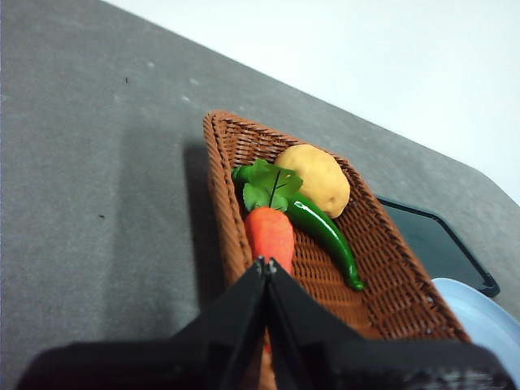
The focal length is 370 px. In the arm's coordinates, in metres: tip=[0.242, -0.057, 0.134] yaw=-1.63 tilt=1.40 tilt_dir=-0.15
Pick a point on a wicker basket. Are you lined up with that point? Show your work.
Wicker basket: pixel (390, 284)
Where the gripper would land if it went straight down: below the picture
Gap right in the picture: about 0.172 m
Gap up in the picture: about 0.145 m
Picture right, in the arm's axes = (cos(yaw), sin(yaw)) = (cos(-1.63), sin(-1.63)) = (-0.059, -0.998)
Picture up, in the arm's axes = (-sin(yaw), cos(yaw)) = (0.998, -0.059)
Move = gap right * picture right + gap up * picture up = 0.172 * (-0.059, -0.998) + 0.145 * (0.998, -0.059) = (0.135, -0.180) m
Target = tip + move = (0.242, -0.057) + (0.135, -0.180) = (0.377, -0.237) m
Length of the move = sqrt(0.135^2 + (-0.180)^2) = 0.225 m
Lined up (within 0.02 m)? 0.225 >= 0.02, so no
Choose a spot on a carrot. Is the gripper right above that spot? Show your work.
Carrot: pixel (270, 233)
Where the gripper would land if it went straight down: below the picture
Gap right in the picture: about 0.042 m
Gap up in the picture: about 0.127 m
Picture right, in the arm's axes = (cos(yaw), sin(yaw)) = (cos(-1.63), sin(-1.63)) = (-0.059, -0.998)
Picture up, in the arm's axes = (-sin(yaw), cos(yaw)) = (0.998, -0.059)
Move = gap right * picture right + gap up * picture up = 0.042 * (-0.059, -0.998) + 0.127 * (0.998, -0.059) = (0.124, -0.049) m
Target = tip + move = (0.242, -0.057) + (0.124, -0.049) = (0.366, -0.106) m
Length of the move = sqrt(0.124^2 + (-0.049)^2) = 0.133 m
Lined up (within 0.02 m)? 0.133 >= 0.02, so no
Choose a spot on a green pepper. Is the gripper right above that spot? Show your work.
Green pepper: pixel (324, 231)
Where the gripper would land if it went straight down: below the picture
Gap right in the picture: about 0.109 m
Gap up in the picture: about 0.187 m
Picture right, in the arm's axes = (cos(yaw), sin(yaw)) = (cos(-1.63), sin(-1.63)) = (-0.059, -0.998)
Picture up, in the arm's axes = (-sin(yaw), cos(yaw)) = (0.998, -0.059)
Move = gap right * picture right + gap up * picture up = 0.109 * (-0.059, -0.998) + 0.187 * (0.998, -0.059) = (0.180, -0.120) m
Target = tip + move = (0.242, -0.057) + (0.180, -0.120) = (0.422, -0.177) m
Length of the move = sqrt(0.180^2 + (-0.120)^2) = 0.216 m
Lined up (within 0.02 m)? 0.216 >= 0.02, so no
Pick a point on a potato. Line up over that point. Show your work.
Potato: pixel (316, 178)
Where the gripper would land if it went straight down: below the picture
Gap right in the picture: about 0.085 m
Gap up in the picture: about 0.223 m
Picture right, in the arm's axes = (cos(yaw), sin(yaw)) = (cos(-1.63), sin(-1.63)) = (-0.059, -0.998)
Picture up, in the arm's axes = (-sin(yaw), cos(yaw)) = (0.998, -0.059)
Move = gap right * picture right + gap up * picture up = 0.085 * (-0.059, -0.998) + 0.223 * (0.998, -0.059) = (0.218, -0.098) m
Target = tip + move = (0.242, -0.057) + (0.218, -0.098) = (0.460, -0.155) m
Length of the move = sqrt(0.218^2 + (-0.098)^2) = 0.239 m
Lined up before the move (within 0.02 m)? 0.239 >= 0.02, so no
